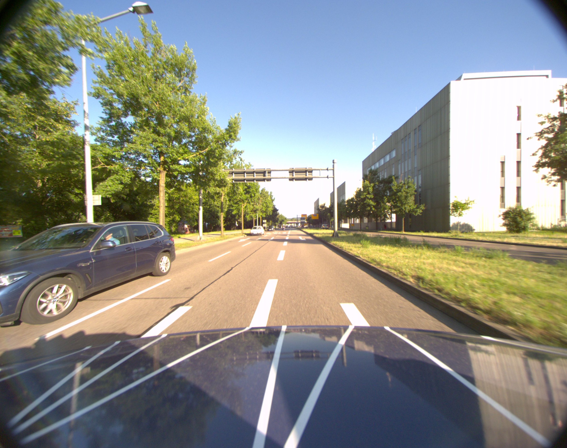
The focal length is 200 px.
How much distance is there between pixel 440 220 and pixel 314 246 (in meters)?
30.5

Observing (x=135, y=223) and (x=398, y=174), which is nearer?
(x=135, y=223)

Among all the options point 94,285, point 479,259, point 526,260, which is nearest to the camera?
point 94,285

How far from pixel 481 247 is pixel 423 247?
29.1ft

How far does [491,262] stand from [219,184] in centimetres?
1556

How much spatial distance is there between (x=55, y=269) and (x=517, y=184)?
48553 millimetres

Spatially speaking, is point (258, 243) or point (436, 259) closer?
point (436, 259)

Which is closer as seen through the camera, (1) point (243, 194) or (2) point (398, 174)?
(1) point (243, 194)

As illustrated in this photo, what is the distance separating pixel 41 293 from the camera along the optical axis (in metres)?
3.28

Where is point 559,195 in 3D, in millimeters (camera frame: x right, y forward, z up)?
(41777, 30231, 4602)

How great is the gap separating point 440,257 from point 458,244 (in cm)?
1169

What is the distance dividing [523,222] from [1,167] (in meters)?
47.4

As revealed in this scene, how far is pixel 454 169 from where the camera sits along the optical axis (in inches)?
1217

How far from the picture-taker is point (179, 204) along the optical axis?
3337 cm

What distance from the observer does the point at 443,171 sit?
32.6 m

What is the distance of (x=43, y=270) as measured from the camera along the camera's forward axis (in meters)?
3.41

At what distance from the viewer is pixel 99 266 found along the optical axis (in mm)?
4269

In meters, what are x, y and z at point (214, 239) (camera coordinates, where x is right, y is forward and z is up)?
(-7.25, 20.73, -1.42)

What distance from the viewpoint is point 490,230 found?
1208 inches

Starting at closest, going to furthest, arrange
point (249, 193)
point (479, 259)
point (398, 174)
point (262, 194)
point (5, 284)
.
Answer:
point (5, 284)
point (479, 259)
point (249, 193)
point (262, 194)
point (398, 174)

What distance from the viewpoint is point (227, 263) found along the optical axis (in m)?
8.85

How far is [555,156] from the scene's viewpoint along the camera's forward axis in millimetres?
12754

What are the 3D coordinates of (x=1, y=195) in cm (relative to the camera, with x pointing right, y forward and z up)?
(-1285, 903, 141)
